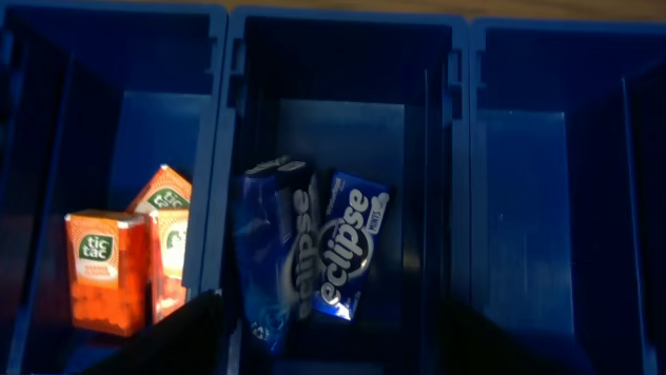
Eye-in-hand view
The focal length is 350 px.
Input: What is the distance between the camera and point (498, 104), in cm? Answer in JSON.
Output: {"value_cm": 20.8}
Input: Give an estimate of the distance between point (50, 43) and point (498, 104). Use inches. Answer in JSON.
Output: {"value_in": 9.3}
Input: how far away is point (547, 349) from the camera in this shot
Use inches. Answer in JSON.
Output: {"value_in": 7.5}
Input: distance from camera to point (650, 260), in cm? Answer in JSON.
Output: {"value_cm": 15.5}
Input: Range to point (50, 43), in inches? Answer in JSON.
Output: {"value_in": 6.2}
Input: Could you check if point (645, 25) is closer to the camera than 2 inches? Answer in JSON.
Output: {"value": false}
